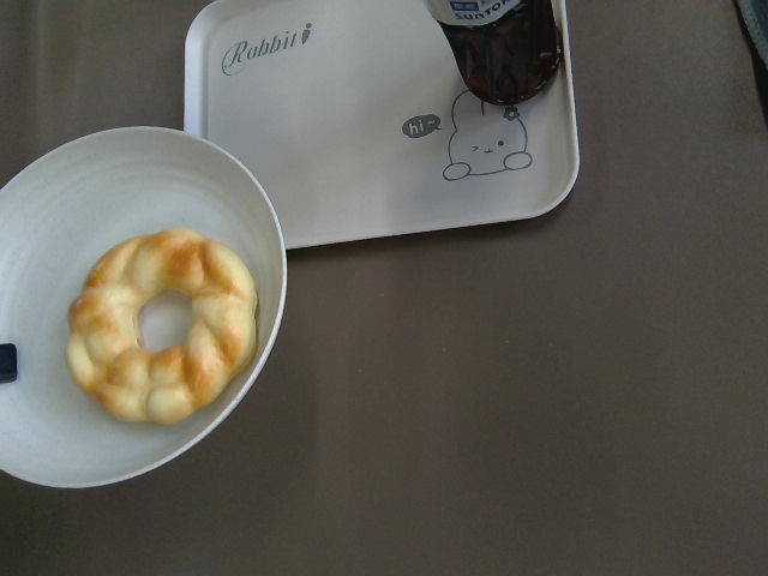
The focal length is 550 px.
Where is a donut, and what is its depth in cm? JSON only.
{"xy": [142, 384], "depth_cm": 27.1}
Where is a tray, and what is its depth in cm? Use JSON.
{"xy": [340, 99], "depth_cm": 41.8}
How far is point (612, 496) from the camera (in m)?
0.323
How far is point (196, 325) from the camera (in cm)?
27.6
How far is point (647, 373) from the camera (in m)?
0.323
